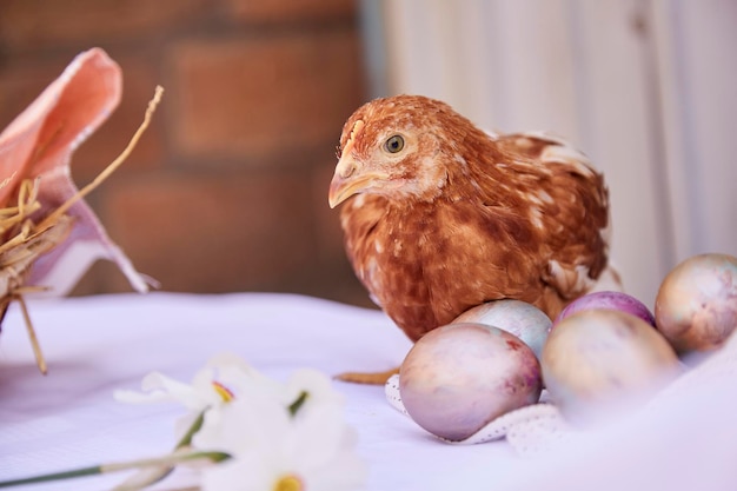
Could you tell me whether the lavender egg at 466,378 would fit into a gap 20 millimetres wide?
No

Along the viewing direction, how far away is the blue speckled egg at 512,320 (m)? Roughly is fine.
0.57 metres

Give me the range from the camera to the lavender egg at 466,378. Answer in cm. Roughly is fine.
52 centimetres

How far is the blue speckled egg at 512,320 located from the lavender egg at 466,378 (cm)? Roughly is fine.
6 centimetres

